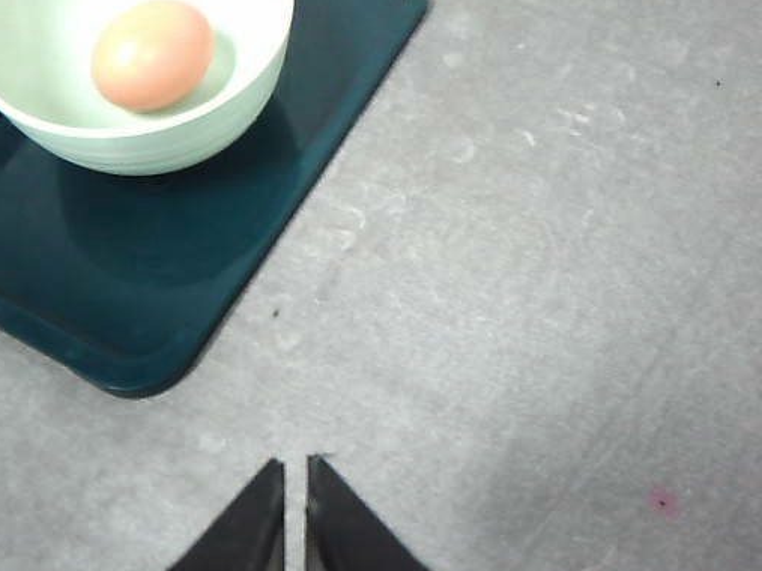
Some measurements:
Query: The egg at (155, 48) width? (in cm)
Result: 5.6 centimeters.
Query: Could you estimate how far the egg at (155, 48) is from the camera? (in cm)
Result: 29.0 centimeters.
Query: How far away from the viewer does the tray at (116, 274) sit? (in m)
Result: 0.288 meters.
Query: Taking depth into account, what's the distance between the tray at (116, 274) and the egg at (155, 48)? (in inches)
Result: 3.8 inches.
